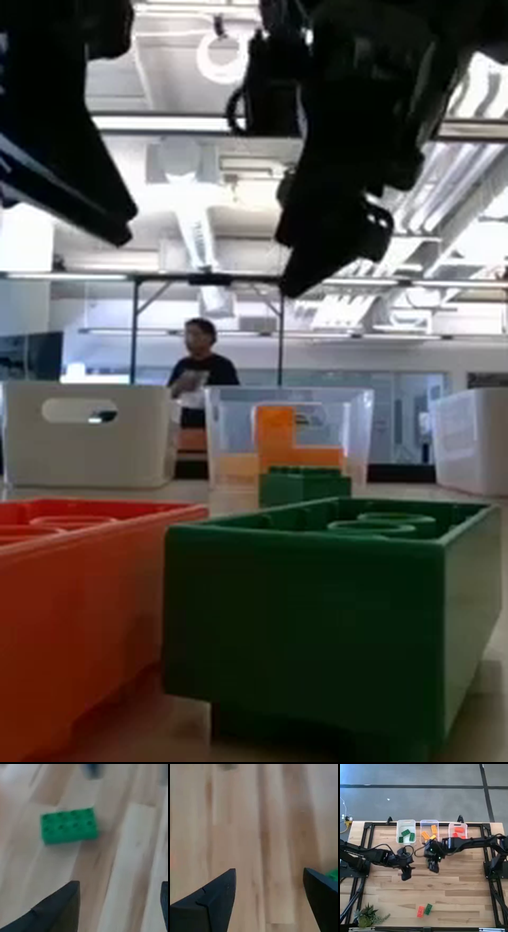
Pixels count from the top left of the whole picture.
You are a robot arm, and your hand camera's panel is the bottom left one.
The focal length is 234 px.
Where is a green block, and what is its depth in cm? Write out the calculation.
Position in the image: (69, 825)
Endpoints: (41, 830), (97, 822)
Size in the image = √((97 − 41)² + (830 − 822)²) = 57 px
True size ≈ 6.4 cm
Distance from the camera = focal length × true size ÷ size in the image = 234 × 6.4 ÷ 57 = 26.3 cm
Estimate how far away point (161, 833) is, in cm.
28.8
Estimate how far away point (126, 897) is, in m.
0.258
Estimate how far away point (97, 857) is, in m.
0.276
